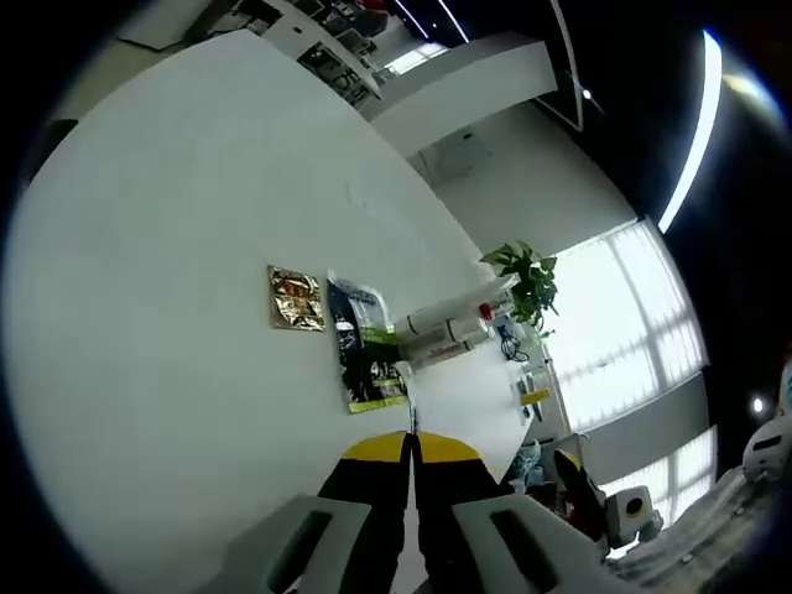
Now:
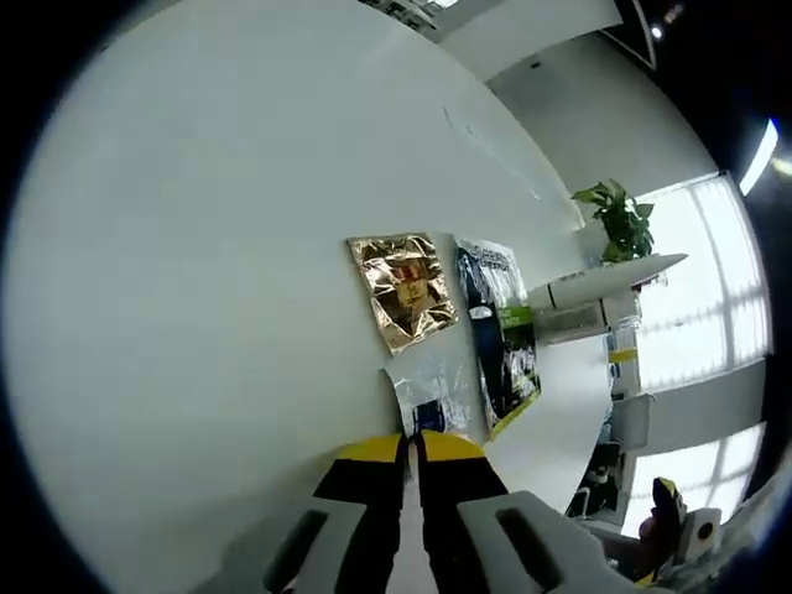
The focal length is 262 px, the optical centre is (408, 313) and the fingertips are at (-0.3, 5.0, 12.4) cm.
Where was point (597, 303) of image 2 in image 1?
[445, 324]
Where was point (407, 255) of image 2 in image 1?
[299, 283]
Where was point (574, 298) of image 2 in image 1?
[427, 323]
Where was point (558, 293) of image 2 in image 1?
[415, 321]
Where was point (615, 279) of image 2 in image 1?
[458, 303]
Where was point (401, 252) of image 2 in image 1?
[296, 281]
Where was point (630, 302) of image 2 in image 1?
[473, 320]
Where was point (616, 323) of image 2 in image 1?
[465, 339]
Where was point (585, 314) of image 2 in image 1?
[437, 334]
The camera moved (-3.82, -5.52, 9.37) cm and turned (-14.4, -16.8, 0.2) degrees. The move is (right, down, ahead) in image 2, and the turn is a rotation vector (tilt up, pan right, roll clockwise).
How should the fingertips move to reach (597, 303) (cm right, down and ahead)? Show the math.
Same point in image 1: (445, 324)
Lens distortion: too large to triangulate
Depth by eye ~ 19.3 cm
Right of the camera ~ 17.1 cm
Down from the camera ~ -0.9 cm
Offset = (right, down, depth) - fingertips = (17.1, -0.9, 19.3) - (-0.3, 5.0, 12.4) = (17.4, -5.9, 6.9) cm
Between the fingers? no
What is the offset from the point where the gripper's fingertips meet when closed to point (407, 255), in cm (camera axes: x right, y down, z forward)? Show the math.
Same point in image 1: (299, 283)
Lens distortion: small
With the camera's turn undone = (299, 283) rotated by (14.4, 16.8, -0.2) degrees = (378, 218)
Shift in y = 218 - 255 = -37 px
Pixels from centre = 218 - 313 = -95 px
Depth = (focal length * move down - pixels from centre * move ahead) / shift = (262 * (-5.52) - (-95) * 9.37) / (-37) = (-1446.24 - (-890.15)) / (-37) = -556.09 / (-37) = 15.0 cm
Right of the camera = (x - centre x) * depth / focal length = (407 - 408) * 15.0 / 262 = -0.1 cm
Down from the camera = (y - centre y) * depth / focal length = (255 - 313) * 15.0 / 262 = -3.3 cm
Offset = (right, down, depth) - fingertips = (-0.1, -3.3, 15.0) - (-0.3, 5.0, 12.4) = (0.2, -8.3, 2.6) cm
Between the fingers? no
